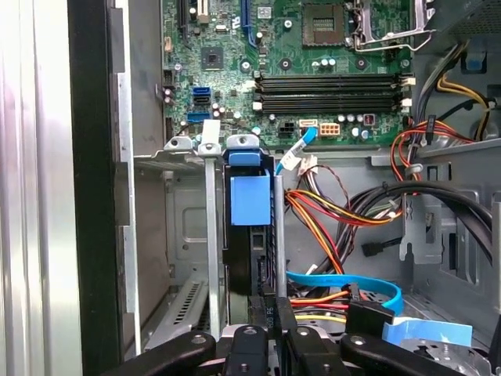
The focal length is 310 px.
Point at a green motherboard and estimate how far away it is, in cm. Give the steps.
Position in the image: (218, 50)
Opposite edges: (163, 74), (407, 74)
Size in the image = 407 - 163 = 244 px
True size: about 23.6 cm
Distance from the camera = focal length * true size / size in the image = 310 * 23.6 / 244 = 30.0 cm
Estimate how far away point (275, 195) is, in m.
0.18
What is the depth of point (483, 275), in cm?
22.2
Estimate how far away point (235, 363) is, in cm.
8.8
